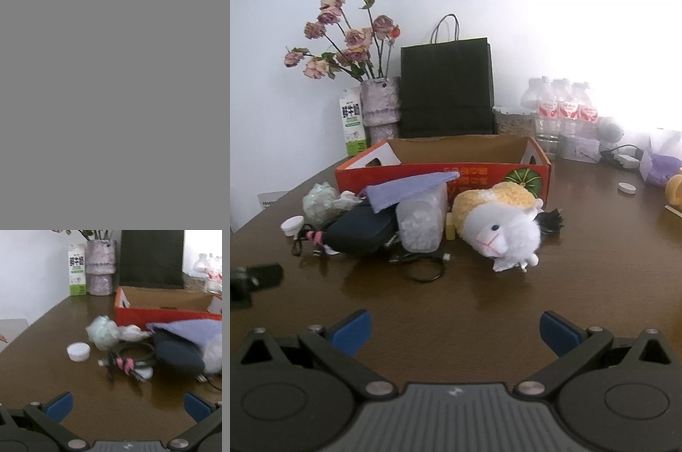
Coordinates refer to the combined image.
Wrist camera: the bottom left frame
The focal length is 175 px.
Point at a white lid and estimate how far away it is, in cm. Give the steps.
Location: (78, 351)
Edges: (67, 352), (90, 352)
Size in pixels = 90 - 67 = 23 px
Real size ~ 4.2 cm
Depth = focal length * real size / size in pixels = 175 * 4.2 / 23 = 32.0 cm
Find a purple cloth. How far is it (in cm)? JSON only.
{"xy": [191, 329], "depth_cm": 27.2}
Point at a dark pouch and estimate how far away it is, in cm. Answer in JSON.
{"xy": [177, 354], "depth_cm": 24.2}
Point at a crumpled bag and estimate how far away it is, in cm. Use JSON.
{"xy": [104, 333], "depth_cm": 30.7}
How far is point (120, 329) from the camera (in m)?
0.340
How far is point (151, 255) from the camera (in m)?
0.615
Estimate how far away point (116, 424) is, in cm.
19.9
